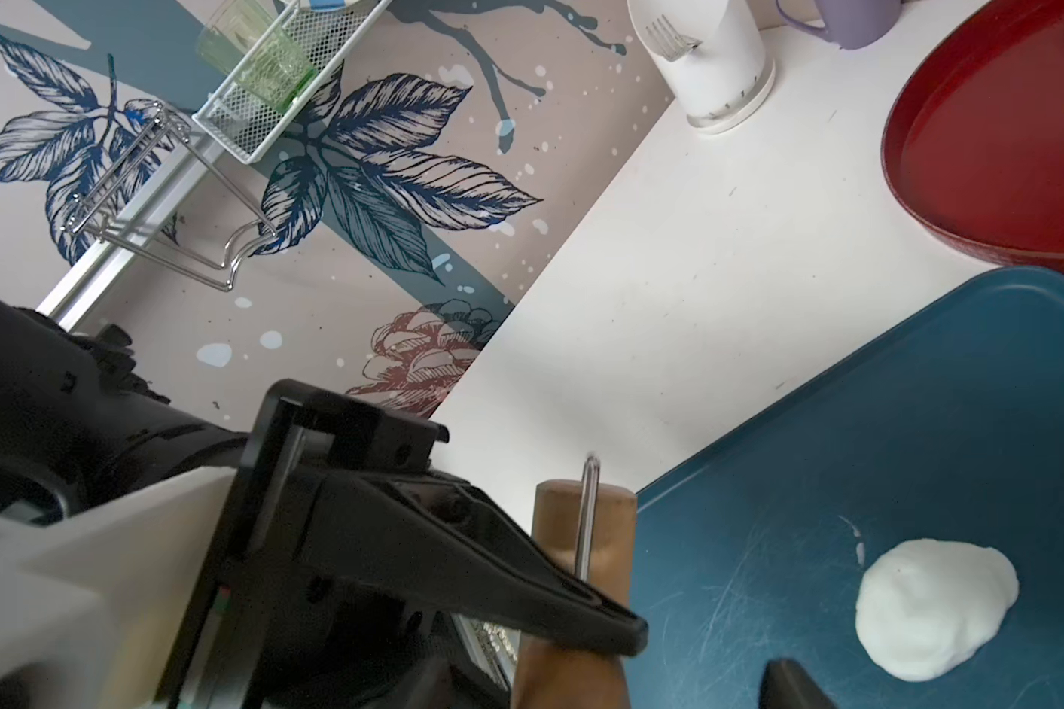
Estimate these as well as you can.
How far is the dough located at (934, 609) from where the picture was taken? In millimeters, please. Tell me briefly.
Relative to the camera, the dough located at (934, 609) sits at a depth of 258 mm.
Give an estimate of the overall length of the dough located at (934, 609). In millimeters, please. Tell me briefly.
The length of the dough located at (934, 609) is about 82 mm.
